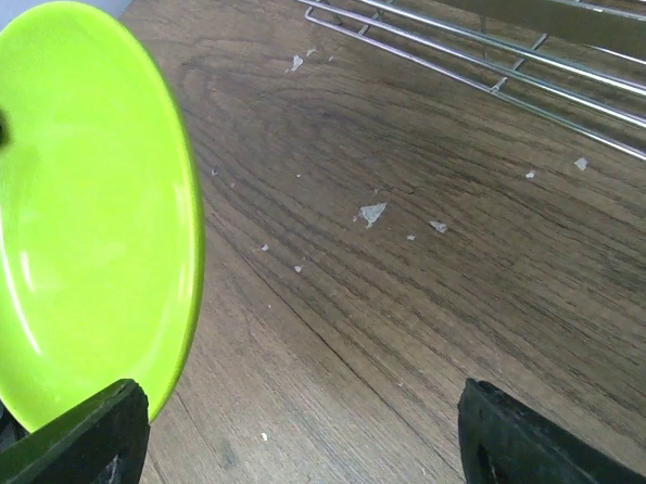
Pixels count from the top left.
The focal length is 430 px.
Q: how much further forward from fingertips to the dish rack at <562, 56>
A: Still 19.2 centimeters.
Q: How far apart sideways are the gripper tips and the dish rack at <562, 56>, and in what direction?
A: Looks like 14.6 centimeters right.
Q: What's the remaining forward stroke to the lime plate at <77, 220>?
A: Roughly 8.3 centimeters.
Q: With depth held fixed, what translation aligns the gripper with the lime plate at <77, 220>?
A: Translate 8.9 centimeters left and 1.3 centimeters up.
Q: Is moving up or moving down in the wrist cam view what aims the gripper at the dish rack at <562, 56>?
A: The answer is up.
